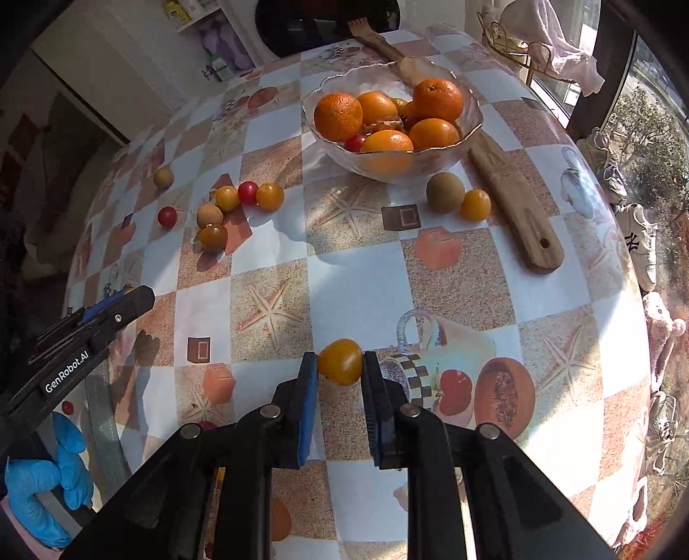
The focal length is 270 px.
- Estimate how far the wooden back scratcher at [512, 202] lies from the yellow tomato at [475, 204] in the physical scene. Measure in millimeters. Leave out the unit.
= 32
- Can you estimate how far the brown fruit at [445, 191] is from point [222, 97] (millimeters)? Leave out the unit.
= 376
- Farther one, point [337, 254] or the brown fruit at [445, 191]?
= point [337, 254]
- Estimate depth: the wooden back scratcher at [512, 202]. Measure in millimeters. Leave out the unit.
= 143
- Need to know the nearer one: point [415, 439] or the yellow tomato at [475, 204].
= point [415, 439]
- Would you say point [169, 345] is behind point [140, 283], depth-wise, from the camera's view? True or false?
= false
